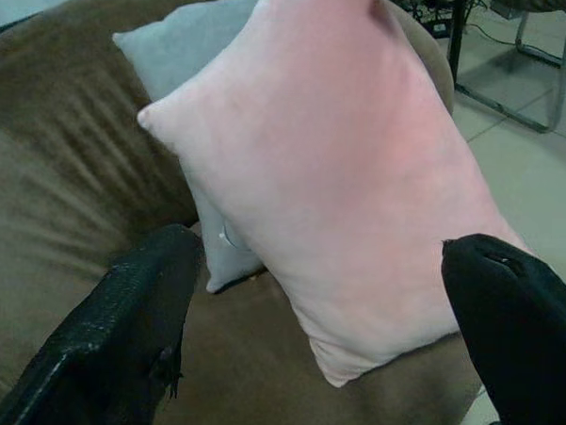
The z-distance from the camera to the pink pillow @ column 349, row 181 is thirty-six centimetres.
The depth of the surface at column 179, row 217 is seventy-one centimetres.
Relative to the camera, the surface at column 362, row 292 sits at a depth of forty centimetres.
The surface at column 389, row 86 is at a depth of thirty-four centimetres.
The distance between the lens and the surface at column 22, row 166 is fifty-three centimetres.
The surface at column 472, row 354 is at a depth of nine centimetres.
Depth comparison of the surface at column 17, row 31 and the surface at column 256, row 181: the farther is the surface at column 17, row 31.
